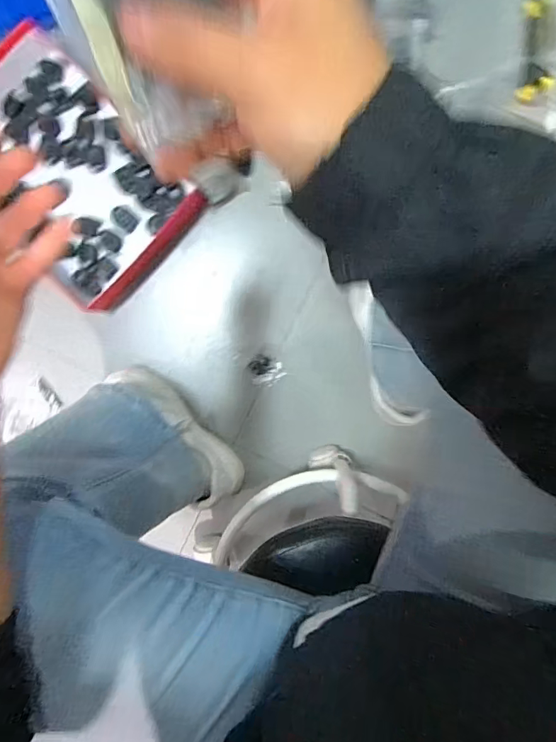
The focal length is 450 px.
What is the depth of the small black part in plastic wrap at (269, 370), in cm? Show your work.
Opposite edges: (248, 372), (286, 372)
True size ~ 5.8 cm
Size in the image = 286 - 248 = 38 px
Depth = focal length * true size / size in the image = 450 * 5.8 / 38 = 68.7 cm
